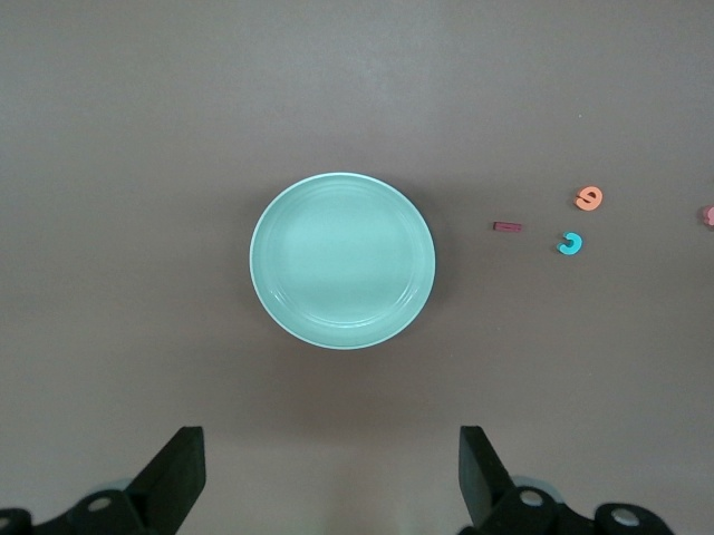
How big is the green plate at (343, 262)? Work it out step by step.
Physical size ≈ 19.5 cm
Edges: (250, 260), (434, 260)
Apparent size = 434 - 250 = 184 px
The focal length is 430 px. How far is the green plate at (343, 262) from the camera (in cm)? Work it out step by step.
Depth = focal length × physical size / apparent size = 430 × 19.5 / 184 = 45.6 cm
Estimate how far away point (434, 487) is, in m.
0.582
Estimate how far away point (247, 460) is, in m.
0.572
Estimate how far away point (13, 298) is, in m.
0.504
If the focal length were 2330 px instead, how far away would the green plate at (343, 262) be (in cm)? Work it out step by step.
Depth = focal length × physical size / apparent size = 2330 × 19.5 / 184 = 246.9 cm
